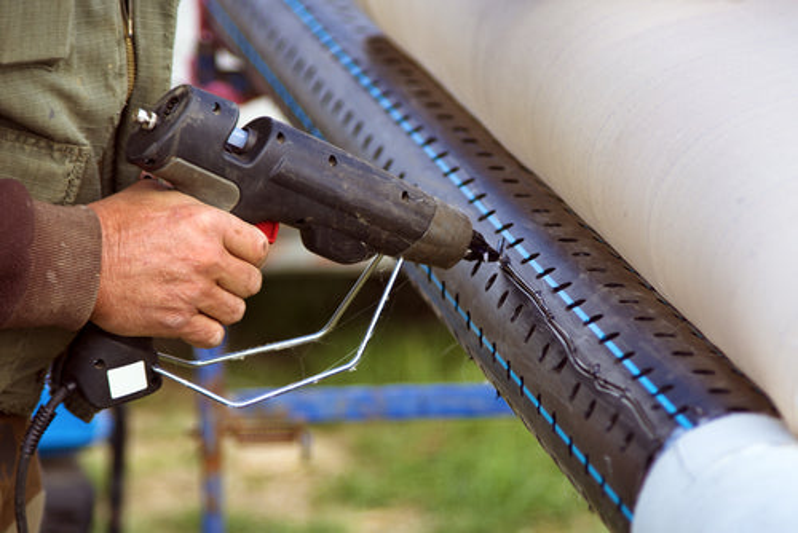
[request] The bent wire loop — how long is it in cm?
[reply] approx. 17.7 cm
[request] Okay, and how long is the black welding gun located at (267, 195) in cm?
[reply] approx. 27.8 cm
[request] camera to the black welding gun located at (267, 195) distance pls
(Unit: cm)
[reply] approx. 111.7 cm
